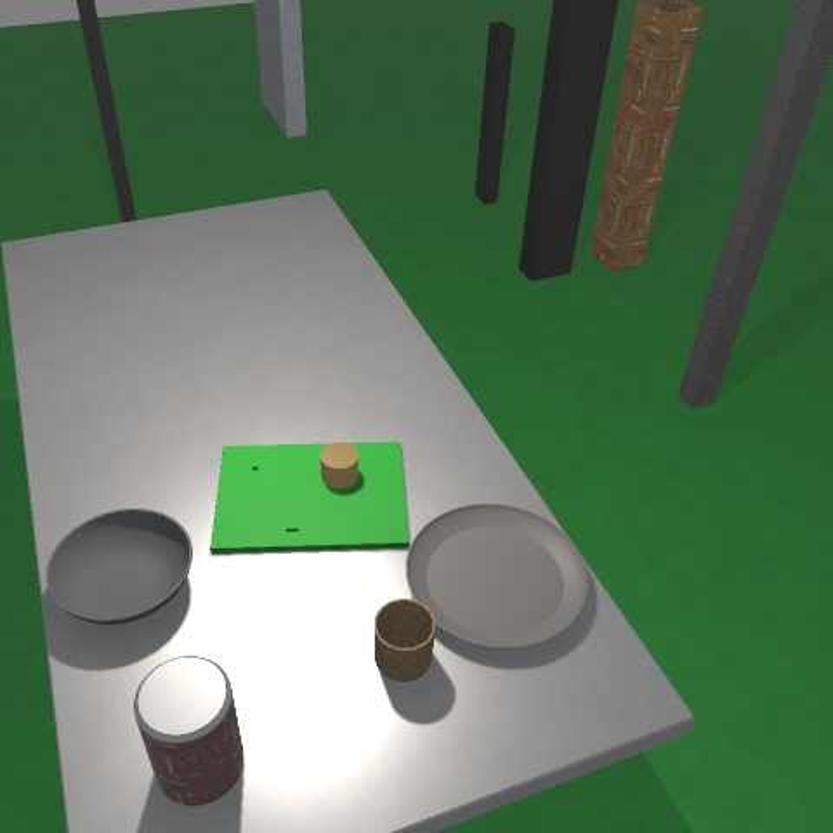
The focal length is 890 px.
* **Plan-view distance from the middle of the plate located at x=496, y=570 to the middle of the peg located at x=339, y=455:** 8.5 inches
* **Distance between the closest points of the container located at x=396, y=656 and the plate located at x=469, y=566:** 0.5 inches
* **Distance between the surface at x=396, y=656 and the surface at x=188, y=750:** 8.0 inches
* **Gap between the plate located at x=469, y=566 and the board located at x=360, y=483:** 0.4 inches
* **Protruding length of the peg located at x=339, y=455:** 1.2 inches
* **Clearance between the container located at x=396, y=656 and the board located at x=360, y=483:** 4.1 inches
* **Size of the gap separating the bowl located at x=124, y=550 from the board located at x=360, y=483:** 1.2 inches
